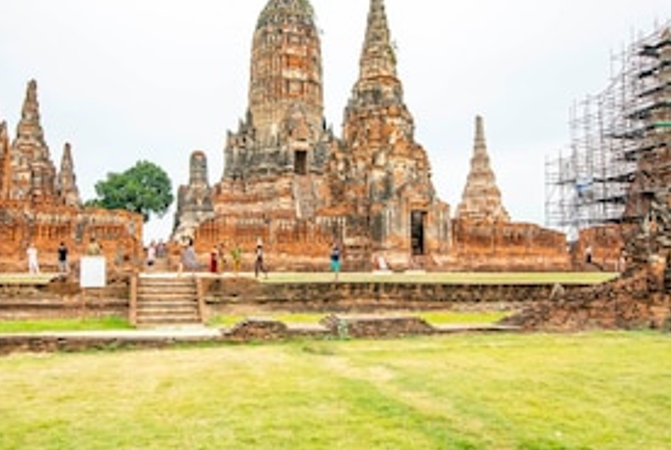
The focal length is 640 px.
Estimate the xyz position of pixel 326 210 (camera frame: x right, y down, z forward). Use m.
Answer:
(-0.43, -0.62, 27.97)

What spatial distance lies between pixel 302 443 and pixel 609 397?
132 inches

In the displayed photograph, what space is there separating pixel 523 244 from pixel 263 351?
21.5m

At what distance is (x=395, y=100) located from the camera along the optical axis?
31.3 meters

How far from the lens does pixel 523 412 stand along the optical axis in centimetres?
579

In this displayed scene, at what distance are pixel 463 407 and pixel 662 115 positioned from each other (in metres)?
33.5

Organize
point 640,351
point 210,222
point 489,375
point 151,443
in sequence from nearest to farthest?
point 151,443
point 489,375
point 640,351
point 210,222

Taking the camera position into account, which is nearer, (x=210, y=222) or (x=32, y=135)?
(x=210, y=222)

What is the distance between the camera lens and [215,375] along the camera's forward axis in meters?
7.67

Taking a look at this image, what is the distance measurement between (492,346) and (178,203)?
2863 cm

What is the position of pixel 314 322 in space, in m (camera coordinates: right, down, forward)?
(-0.49, 2.15, 14.15)

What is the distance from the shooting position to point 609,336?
12155mm

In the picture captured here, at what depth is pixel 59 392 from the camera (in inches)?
261

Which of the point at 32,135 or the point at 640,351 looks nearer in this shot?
the point at 640,351

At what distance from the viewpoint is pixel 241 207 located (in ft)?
110

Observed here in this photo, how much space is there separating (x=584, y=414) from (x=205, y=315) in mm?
9564

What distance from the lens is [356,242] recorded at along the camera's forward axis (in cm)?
2628

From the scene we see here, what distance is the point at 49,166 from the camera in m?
36.3

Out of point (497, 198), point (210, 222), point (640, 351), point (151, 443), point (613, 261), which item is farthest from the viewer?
point (497, 198)

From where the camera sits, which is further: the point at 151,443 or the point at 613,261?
the point at 613,261

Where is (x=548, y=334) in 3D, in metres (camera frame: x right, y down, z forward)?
(4.07, 2.12, 12.58)

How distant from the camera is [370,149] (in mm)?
28832

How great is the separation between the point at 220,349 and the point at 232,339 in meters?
0.69
